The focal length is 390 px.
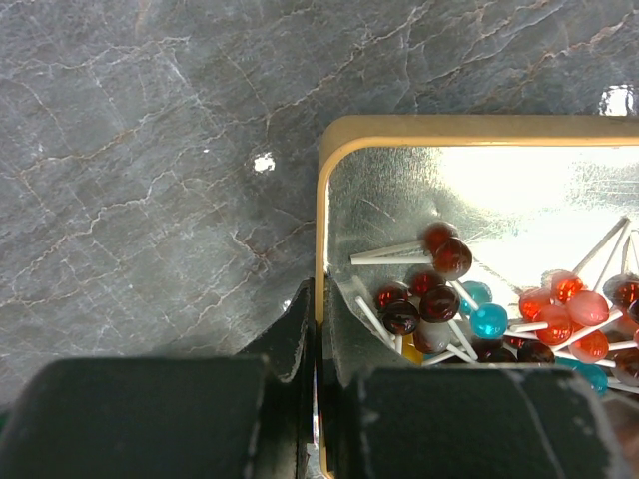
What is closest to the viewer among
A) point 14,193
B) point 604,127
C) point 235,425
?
point 235,425

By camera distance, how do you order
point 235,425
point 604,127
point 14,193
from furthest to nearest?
point 14,193 > point 604,127 > point 235,425

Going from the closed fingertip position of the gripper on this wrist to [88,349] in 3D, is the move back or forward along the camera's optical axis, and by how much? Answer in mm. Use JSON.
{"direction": "forward", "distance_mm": 22}

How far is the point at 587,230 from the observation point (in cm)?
15.9

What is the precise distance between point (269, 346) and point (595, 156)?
144 millimetres

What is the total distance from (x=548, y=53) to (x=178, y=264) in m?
0.165

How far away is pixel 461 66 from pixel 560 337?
0.115 meters

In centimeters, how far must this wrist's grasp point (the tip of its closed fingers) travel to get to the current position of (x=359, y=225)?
3.0

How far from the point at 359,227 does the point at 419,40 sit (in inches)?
2.82

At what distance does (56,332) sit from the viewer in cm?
16.9

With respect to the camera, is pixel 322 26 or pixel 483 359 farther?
pixel 483 359

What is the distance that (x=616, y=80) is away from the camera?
0.480 ft

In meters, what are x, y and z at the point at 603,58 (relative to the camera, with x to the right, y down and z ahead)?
(0.103, -0.068, 0.144)

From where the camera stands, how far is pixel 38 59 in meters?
0.138

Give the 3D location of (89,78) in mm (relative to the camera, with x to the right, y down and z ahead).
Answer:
(-85, -59, 140)

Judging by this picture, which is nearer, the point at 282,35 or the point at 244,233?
the point at 282,35

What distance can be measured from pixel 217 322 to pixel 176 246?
3.7cm

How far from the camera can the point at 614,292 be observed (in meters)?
0.164

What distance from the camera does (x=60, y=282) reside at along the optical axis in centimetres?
16.2

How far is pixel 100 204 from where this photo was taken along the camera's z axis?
0.153 m

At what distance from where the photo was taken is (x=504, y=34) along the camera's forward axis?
0.140 metres

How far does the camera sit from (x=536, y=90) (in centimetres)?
14.6

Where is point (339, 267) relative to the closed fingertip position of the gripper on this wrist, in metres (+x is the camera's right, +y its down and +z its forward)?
(0.008, -0.008, 0.011)

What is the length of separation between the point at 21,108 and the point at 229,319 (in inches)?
4.40

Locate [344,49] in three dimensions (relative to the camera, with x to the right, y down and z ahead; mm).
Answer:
(7, -69, 140)

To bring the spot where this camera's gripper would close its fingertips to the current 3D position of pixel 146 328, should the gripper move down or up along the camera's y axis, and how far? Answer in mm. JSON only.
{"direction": "down", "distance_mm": 20}

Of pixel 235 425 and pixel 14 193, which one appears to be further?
pixel 14 193
